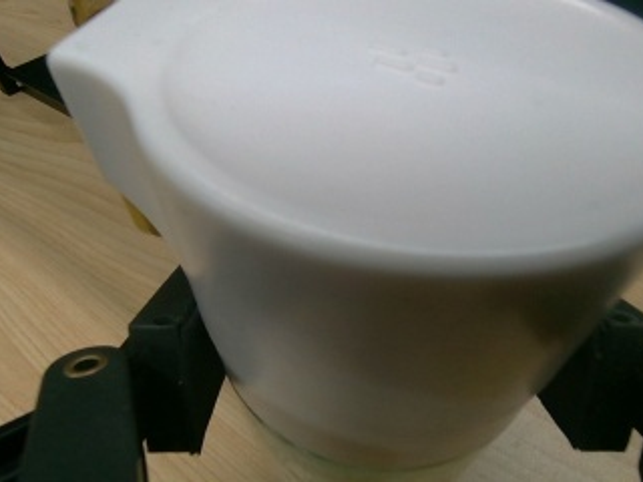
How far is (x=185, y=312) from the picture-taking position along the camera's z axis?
0.074 metres

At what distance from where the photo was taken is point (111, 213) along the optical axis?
252 mm

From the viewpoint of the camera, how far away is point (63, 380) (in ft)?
0.202

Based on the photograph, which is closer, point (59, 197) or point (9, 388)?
point (9, 388)

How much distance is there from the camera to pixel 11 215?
9.84 inches

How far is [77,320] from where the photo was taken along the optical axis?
0.677ft

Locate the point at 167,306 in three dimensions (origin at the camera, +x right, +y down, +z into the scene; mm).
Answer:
(-26, 11, 75)

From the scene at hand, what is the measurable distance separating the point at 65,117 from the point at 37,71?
1.92 inches

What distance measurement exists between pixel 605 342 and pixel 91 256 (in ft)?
0.765

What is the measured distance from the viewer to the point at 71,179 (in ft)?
0.889

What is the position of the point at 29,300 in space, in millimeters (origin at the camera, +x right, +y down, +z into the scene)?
(-143, 29, 213)

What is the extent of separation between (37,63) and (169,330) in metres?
0.362

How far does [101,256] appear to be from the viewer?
0.231m

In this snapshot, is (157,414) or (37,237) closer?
(157,414)

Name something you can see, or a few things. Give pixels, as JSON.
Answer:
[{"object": "cap", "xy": [422, 181]}]

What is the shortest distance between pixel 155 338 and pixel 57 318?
0.170m

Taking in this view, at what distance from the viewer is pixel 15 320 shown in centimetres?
20.6

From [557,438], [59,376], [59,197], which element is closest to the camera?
[59,376]
